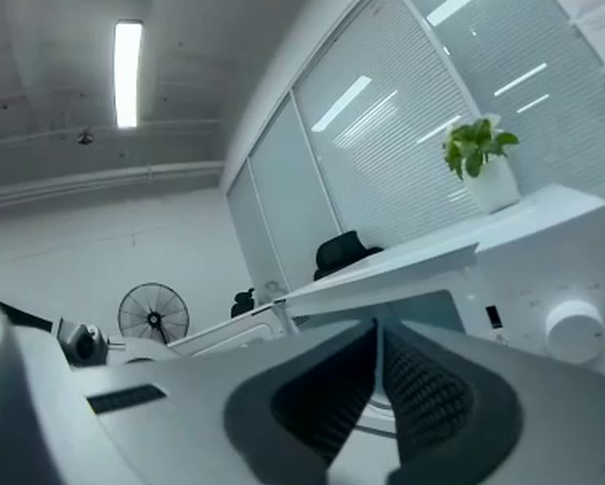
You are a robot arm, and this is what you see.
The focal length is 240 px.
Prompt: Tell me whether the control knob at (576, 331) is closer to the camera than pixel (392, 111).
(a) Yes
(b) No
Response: a

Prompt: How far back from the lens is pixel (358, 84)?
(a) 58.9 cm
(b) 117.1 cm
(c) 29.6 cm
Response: b

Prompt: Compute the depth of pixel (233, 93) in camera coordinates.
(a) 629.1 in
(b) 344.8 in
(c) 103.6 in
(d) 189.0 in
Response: c

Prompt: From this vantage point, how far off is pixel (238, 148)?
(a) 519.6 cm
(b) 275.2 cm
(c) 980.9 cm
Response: b

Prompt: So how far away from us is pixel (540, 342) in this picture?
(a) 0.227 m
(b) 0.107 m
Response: b

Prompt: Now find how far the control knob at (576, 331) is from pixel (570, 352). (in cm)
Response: 1.6 cm.

